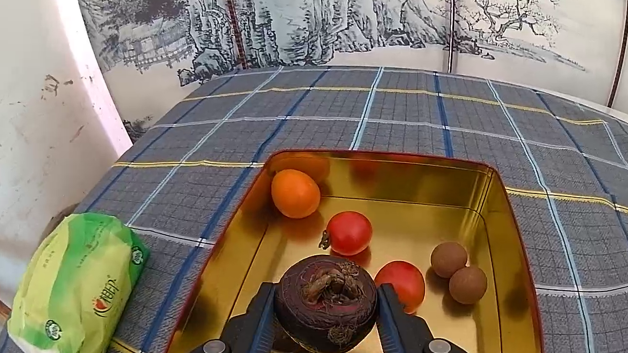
1. Hey, the place where the small orange at (296, 196) is: how would the gold tin tray at (418, 202) have to move to get there, in the camera's left/right, up/down and forward/back? Give it in cm.
Left 9.9 cm; up 0.4 cm; back 1.7 cm.
2. Hey, can you tell me if the small orange at (296, 196) is wider than 6 cm? Return a boolean.
False
